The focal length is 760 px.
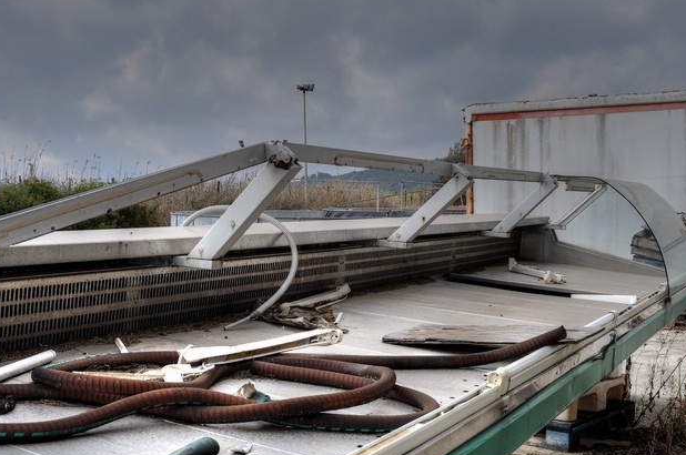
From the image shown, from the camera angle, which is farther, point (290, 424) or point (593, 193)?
point (593, 193)

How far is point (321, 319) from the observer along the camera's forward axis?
323cm

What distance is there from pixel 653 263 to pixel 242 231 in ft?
8.93

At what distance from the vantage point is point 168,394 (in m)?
1.76

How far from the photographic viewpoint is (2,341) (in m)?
2.37

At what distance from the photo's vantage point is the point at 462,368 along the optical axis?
2560 mm

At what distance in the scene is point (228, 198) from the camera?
12.1 metres

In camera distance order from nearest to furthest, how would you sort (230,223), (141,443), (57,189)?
1. (141,443)
2. (230,223)
3. (57,189)

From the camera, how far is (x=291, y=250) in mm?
3379

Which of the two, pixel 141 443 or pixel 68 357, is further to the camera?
pixel 68 357

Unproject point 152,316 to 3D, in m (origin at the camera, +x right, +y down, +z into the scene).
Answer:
(-0.74, 0.35, 2.90)

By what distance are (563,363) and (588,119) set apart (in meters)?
9.24

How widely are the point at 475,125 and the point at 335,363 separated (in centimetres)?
1018

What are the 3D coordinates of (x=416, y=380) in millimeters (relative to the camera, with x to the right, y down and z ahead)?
(225, 473, 2381)

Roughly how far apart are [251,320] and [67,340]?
817mm

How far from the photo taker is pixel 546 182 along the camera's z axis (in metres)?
5.05

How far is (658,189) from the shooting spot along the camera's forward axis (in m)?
11.1

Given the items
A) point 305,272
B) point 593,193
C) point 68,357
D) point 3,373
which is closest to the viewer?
point 3,373

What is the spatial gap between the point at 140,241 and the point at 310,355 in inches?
33.3

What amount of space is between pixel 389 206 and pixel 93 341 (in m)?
16.3

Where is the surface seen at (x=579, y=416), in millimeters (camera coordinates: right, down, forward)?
(1599, 1287, 5319)

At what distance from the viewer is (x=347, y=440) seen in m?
1.77

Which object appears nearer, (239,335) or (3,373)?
(3,373)
